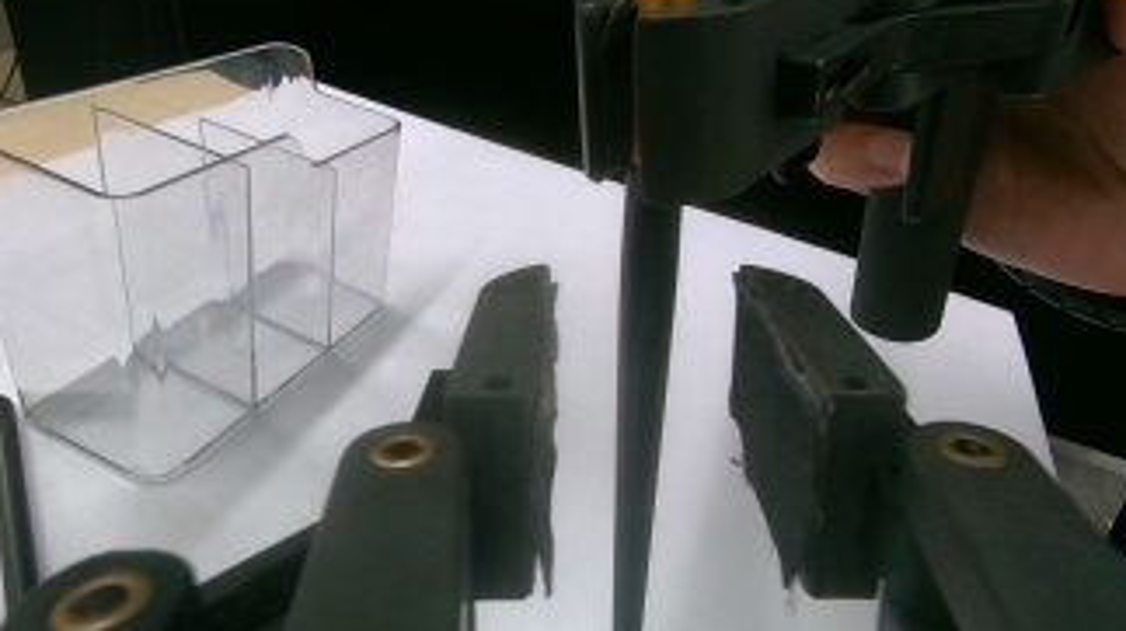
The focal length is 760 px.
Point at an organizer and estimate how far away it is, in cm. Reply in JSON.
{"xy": [179, 189], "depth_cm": 19.3}
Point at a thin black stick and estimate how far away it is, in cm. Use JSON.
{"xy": [8, 486], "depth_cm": 21.6}
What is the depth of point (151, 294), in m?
0.20
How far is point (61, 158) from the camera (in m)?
0.22
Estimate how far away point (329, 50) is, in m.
1.12
